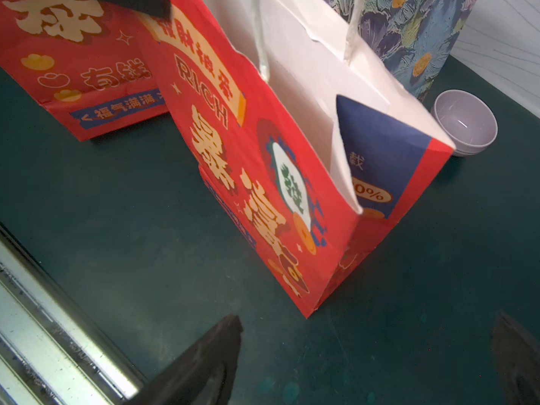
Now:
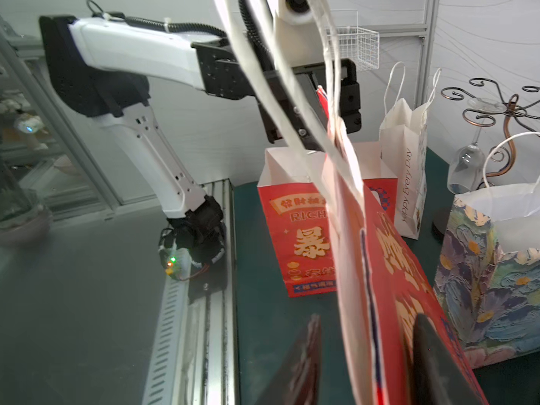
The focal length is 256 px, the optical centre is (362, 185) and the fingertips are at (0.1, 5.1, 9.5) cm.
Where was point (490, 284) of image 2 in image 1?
[366, 3]
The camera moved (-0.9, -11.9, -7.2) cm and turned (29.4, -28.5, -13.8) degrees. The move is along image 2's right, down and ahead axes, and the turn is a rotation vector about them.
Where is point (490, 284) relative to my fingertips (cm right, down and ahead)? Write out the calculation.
Match in image 1: (366, 3)
Lens distortion: small, but non-square pixels can throw off triangulation
Depth ≈ 30.6 cm
Right of the camera ≈ 15.3 cm
Down from the camera ≈ 11.0 cm
Offset = (right, down, depth) − fingertips = (15.3, 11.0, 30.6) − (0.1, 5.1, 9.5) = (15.2, 5.9, 21.1) cm
Would closing now pinch that exact spot? no
